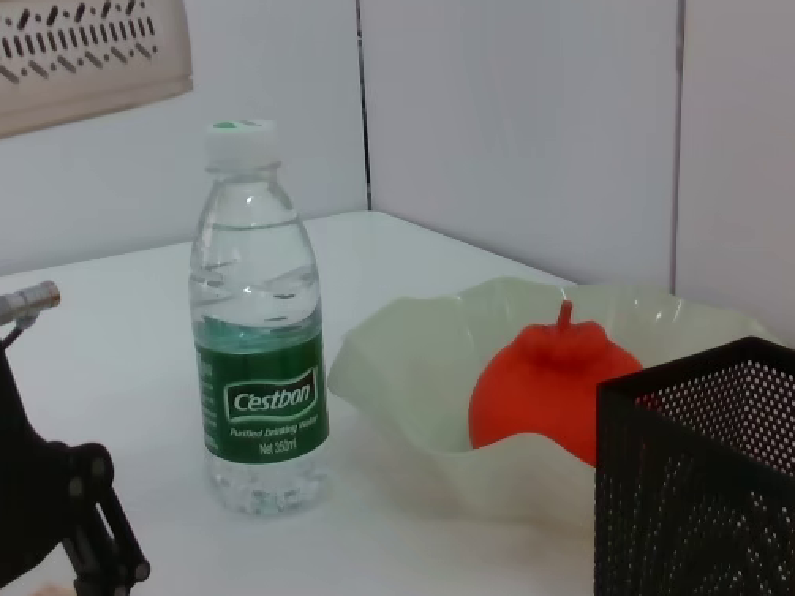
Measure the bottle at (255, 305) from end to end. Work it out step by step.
Actual size ≈ 17.9 cm
Endpoints: (243, 120), (269, 513)
Size in pixels = √((269 − 243)² + (513 − 120)²) = 394 px
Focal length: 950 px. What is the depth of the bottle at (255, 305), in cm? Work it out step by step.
Depth = focal length × actual size ÷ size in pixels = 950 × 17.9 ÷ 394 = 43.2 cm
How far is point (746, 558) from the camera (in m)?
0.26
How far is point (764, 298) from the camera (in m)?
0.61
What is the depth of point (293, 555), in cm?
41.3
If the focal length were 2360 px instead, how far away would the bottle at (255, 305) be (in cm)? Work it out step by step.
Depth = focal length × actual size ÷ size in pixels = 2360 × 17.9 ÷ 394 = 107.2 cm
